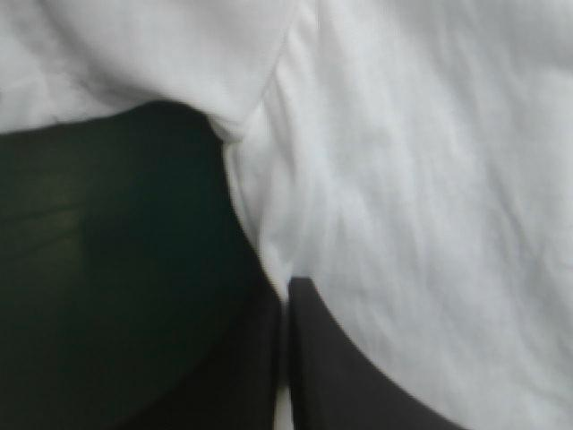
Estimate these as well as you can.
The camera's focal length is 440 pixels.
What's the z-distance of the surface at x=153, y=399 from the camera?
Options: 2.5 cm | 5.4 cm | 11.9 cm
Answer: 11.9 cm
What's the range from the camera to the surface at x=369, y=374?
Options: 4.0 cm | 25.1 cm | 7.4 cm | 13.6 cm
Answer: 7.4 cm
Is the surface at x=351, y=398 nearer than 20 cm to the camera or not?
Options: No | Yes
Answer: Yes
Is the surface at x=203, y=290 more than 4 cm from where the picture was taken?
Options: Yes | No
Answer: Yes
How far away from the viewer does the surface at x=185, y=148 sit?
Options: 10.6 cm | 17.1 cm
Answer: 10.6 cm
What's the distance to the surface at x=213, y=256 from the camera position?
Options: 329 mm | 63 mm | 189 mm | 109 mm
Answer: 109 mm
